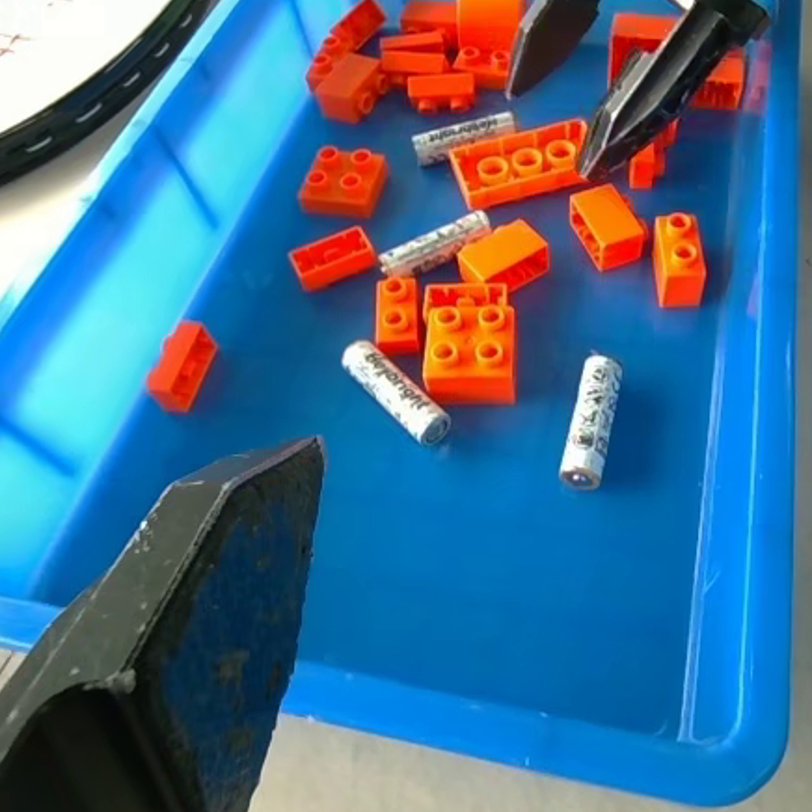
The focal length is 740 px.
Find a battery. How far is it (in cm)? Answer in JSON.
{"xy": [425, 419], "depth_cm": 24.2}
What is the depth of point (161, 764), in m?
0.060
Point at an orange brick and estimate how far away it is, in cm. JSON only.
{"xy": [680, 270], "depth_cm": 25.8}
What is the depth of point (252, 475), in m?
0.077
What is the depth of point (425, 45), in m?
0.337
